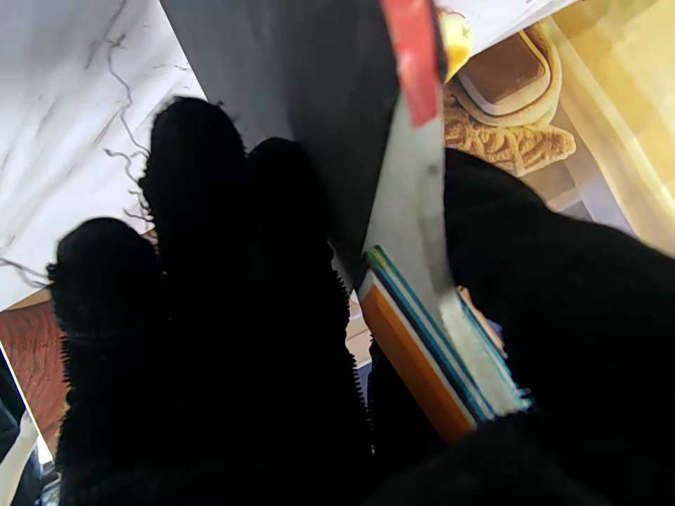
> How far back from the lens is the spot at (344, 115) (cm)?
7.9
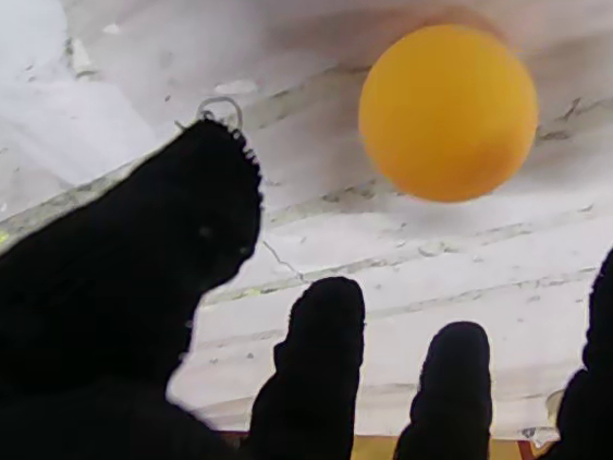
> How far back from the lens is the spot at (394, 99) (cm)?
12.5
